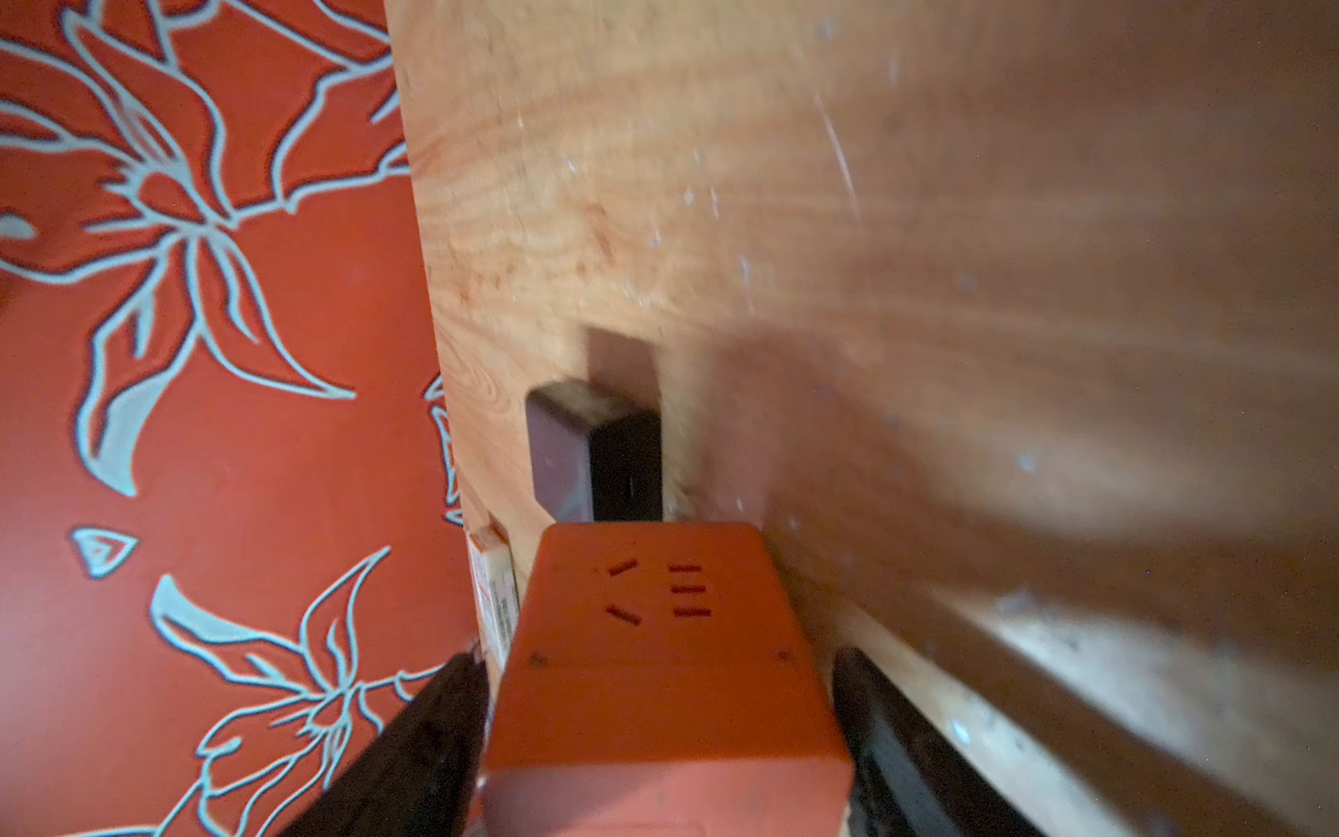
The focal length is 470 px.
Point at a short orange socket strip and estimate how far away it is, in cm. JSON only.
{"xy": [667, 725], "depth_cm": 7.2}
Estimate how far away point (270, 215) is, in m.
0.377
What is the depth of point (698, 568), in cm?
10.4
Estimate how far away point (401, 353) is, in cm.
46.0
